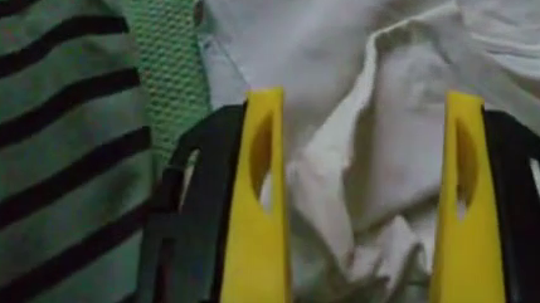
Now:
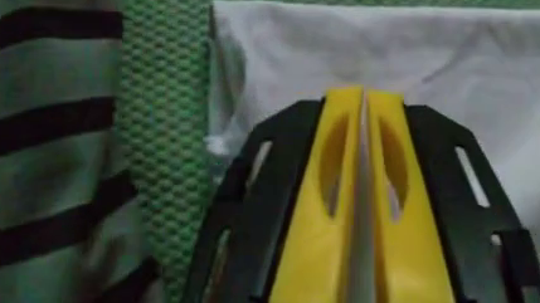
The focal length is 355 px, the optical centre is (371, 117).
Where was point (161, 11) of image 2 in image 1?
[163, 54]
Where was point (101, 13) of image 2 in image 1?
[122, 71]
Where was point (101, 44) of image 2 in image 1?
[129, 92]
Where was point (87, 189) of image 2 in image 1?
[145, 190]
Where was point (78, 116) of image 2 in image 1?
[128, 144]
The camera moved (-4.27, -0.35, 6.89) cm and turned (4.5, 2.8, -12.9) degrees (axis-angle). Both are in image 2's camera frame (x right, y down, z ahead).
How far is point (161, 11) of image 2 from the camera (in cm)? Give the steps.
Same point in image 1: (163, 54)
Lens distortion: too large to triangulate
Depth ≈ 23.5 cm
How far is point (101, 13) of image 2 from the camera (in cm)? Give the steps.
Same point in image 1: (122, 71)
Lens distortion: too large to triangulate
Depth ≈ 15.0 cm
